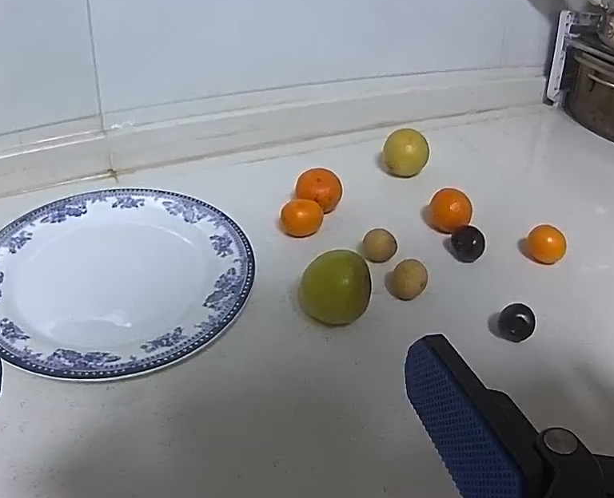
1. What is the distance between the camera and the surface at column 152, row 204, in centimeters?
41.7 cm or so.
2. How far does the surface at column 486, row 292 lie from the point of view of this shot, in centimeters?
I'd estimate 37.0 cm.
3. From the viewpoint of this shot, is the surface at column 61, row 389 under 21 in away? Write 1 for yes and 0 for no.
1
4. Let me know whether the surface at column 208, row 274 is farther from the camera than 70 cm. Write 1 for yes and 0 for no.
0
